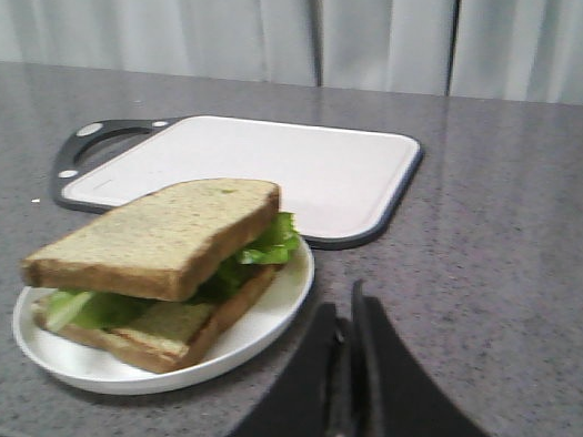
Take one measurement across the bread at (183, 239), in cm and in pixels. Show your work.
Actual span ≈ 13.4 cm
Edges: (71, 288), (279, 198)
Span in pixels = √((279 - 71)² + (288 - 198)²) = 227 px
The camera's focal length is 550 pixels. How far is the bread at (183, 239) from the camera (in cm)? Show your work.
Depth = focal length × actual span / span in pixels = 550 × 13.4 / 227 = 32.5 cm
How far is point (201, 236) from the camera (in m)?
0.31
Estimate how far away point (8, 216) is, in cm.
48.6
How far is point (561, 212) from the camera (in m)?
0.47
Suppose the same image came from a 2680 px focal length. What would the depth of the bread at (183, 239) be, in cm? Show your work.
Depth = focal length × actual span / span in pixels = 2680 × 13.4 / 227 = 158.2 cm
